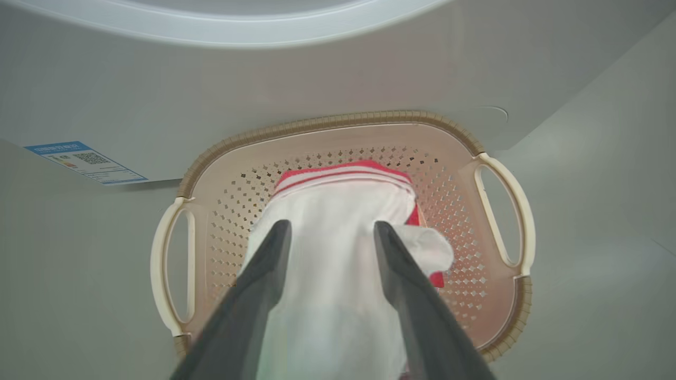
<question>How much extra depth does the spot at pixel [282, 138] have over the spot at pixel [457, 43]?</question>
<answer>about 2.4 inches</answer>
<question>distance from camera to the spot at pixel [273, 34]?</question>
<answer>about 6.4 inches</answer>
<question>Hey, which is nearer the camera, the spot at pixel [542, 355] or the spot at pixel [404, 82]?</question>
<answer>the spot at pixel [404, 82]</answer>
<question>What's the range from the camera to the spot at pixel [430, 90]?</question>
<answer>about 9.0 inches</answer>
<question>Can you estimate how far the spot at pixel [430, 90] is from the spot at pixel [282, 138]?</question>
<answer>about 5.6 inches</answer>
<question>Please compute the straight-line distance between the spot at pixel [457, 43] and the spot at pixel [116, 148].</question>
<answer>about 12.8 inches</answer>
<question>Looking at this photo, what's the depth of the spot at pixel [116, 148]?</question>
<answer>about 9.9 inches</answer>
